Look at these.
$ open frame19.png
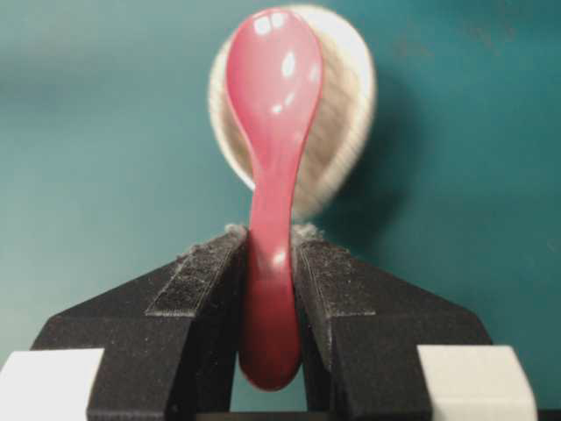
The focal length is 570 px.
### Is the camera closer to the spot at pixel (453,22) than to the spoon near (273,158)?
Nope.

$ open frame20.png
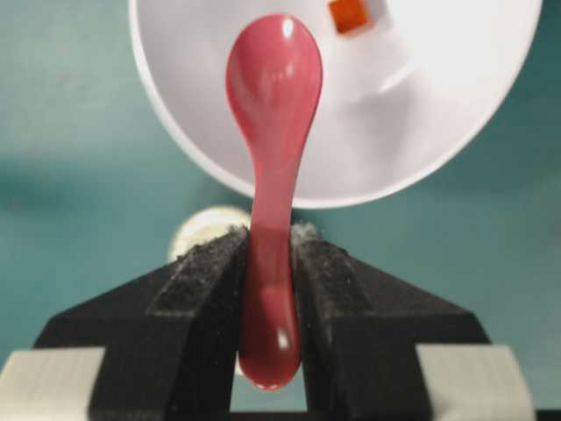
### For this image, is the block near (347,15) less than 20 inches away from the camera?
Yep.

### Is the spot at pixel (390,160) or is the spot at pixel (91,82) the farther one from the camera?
The spot at pixel (91,82).

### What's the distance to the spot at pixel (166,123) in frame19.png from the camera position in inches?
10.4 inches.

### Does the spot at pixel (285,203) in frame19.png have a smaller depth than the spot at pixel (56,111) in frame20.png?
Yep.

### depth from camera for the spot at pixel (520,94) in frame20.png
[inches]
9.8 inches.

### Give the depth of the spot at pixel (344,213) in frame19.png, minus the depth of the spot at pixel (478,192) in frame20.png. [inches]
-1.7 inches.

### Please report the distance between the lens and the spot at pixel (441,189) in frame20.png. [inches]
10.6 inches.

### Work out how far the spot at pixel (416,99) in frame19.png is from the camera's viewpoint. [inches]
9.4 inches.

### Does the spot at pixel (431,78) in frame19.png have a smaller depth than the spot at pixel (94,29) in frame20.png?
Yep.

